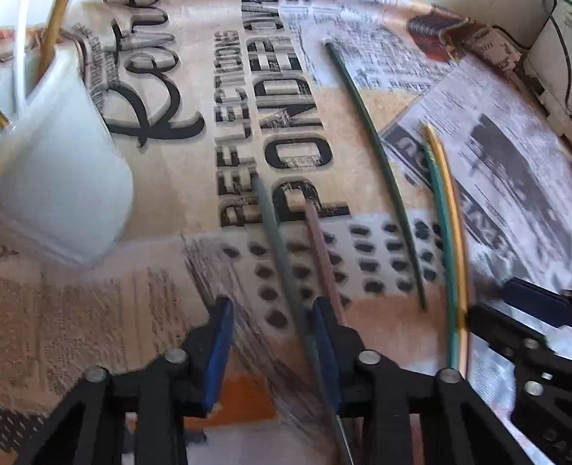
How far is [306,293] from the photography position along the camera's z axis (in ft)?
0.425

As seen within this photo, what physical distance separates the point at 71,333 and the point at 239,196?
0.123 metres

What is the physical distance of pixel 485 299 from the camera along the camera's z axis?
135 millimetres

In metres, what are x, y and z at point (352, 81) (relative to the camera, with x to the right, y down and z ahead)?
(0.053, -0.119, 0.189)

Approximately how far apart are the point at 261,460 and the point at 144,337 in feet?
0.274

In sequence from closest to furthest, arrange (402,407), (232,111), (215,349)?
(402,407) < (215,349) < (232,111)

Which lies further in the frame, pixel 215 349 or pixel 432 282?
pixel 432 282

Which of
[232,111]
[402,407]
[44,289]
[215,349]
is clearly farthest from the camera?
[232,111]

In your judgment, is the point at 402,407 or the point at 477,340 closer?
the point at 402,407

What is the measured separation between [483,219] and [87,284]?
0.828ft

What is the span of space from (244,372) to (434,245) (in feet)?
0.408

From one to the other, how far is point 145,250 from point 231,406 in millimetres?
89

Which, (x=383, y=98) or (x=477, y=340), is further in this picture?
(x=383, y=98)

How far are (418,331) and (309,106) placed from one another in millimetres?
157

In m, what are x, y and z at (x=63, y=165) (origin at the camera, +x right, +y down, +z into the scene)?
(-0.083, -0.025, 0.076)

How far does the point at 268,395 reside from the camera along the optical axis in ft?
0.361

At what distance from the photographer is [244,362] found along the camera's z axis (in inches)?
4.53

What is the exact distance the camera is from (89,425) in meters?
0.041

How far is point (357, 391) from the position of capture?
65 mm

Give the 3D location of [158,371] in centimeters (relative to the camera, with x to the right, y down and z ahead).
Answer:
(-3.7, 4.1, 6.6)

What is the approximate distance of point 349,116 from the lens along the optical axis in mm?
176

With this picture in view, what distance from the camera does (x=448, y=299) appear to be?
0.133 meters

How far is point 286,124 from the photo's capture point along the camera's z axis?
168 mm
